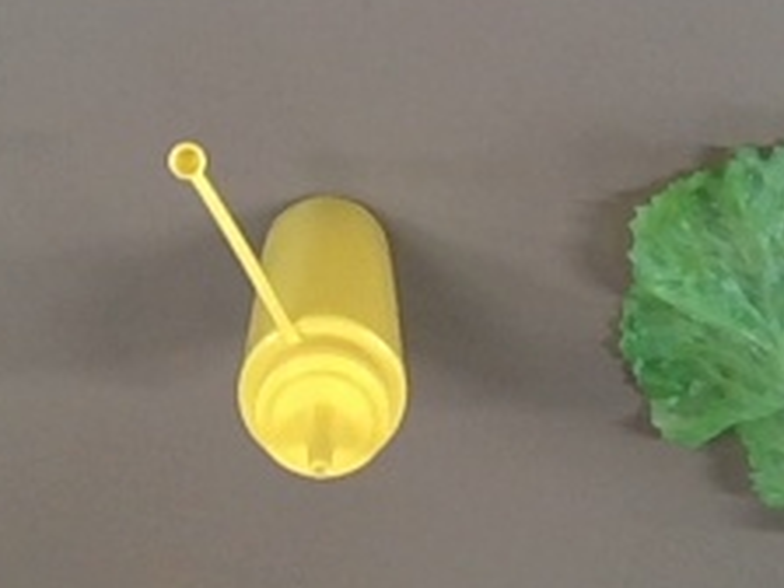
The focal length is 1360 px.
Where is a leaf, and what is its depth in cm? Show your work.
Location: (782, 320)
Opposite edges: (767, 149), (781, 513)
Size in pixels = sqrt((781 - 767)^2 + (513 - 149)^2) = 364 px
Real size: about 14.0 cm
Distance = focal length * real size / size in pixels = 1360 * 14.0 / 364 = 52.3 cm
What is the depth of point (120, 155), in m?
0.508
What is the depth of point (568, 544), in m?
0.550
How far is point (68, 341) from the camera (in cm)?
53.0
